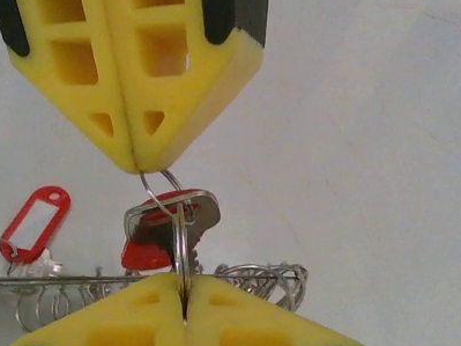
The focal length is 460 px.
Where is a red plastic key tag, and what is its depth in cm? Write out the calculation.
Pixel: (27, 236)
Endpoints: (9, 260), (62, 189)
Span in the image = √((62 − 9)² + (260 − 189)²) = 89 px
True span ≈ 4.7 cm
Depth = focal length × true span / span in the image = 460 × 4.7 / 89 = 24.3 cm
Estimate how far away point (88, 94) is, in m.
0.095
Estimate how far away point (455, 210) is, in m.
0.288
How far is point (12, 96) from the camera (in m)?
0.297
